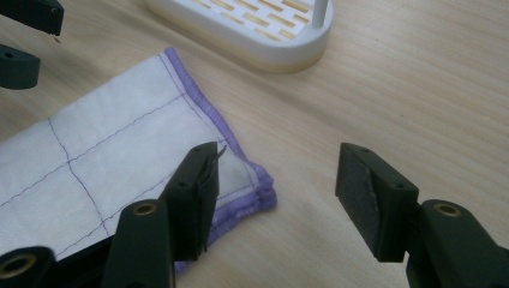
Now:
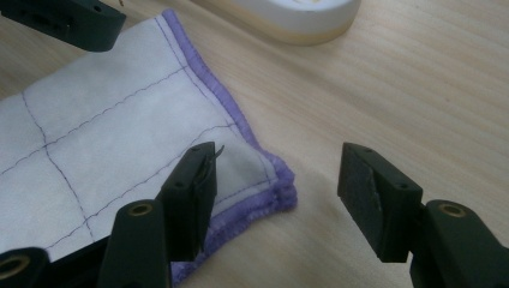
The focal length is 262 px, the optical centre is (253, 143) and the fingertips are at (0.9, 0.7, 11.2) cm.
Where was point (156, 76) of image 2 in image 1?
[160, 102]
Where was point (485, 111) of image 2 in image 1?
[432, 124]
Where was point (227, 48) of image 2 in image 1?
[219, 77]
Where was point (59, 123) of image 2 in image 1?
[79, 142]
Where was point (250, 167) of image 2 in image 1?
[237, 174]
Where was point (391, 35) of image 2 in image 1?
[355, 63]
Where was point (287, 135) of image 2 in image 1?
[269, 148]
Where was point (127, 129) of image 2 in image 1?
[136, 146]
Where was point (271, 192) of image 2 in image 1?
[254, 194]
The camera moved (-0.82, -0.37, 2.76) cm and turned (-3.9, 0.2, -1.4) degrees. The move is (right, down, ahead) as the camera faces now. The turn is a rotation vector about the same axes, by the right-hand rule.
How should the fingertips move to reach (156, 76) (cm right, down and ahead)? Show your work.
Same point in image 1: (160, 102)
Lens distortion: small
Corrected for the turn = (160, 102) rotated by (3.9, -0.2, 1.4) degrees = (159, 81)
Shift in y = 81 - 76 = 5 px, too small to triangulate
Estimated depth: about 14.9 cm
Right of the camera = (x - centre x) * depth / focal length = (156 - 253) * 14.9 / 262 = -5.5 cm
Down from the camera = (y - centre y) * depth / focal length = (76 - 143) * 14.9 / 262 = -3.8 cm
Offset = (right, down, depth) - fingertips = (-5.5, -3.8, 14.9) - (0.9, 0.7, 11.2) = (-6.4, -4.5, 3.7) cm
Is that point where the fingertips would close? no
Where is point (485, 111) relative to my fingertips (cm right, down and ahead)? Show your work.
Same point in image 1: (432, 124)
Lens distortion: small
Corrected for the turn = (432, 124) rotated by (3.9, -0.2, 1.4) degrees = (432, 110)
Shift in x = 432 - 485 = -53 px
Pixels from centre = 432 - 253 = 179 px
Depth = (focal length * move right - pixels from centre * move ahead) / shift = (262 * (-0.82) - 179 * 2.76) / (-53) = (-214.84 - 494.04) / (-53) = -708.88 / (-53) = 13.4 cm
Right of the camera = (x - centre x) * depth / focal length = (485 - 253) * 13.4 / 262 = 11.9 cm
Down from the camera = (y - centre y) * depth / focal length = (111 - 143) * 13.4 / 262 = -1.6 cm
Offset = (right, down, depth) - fingertips = (11.9, -1.6, 13.4) - (0.9, 0.7, 11.2) = (11.0, -2.3, 2.2) cm
Is that point where the fingertips would close? no
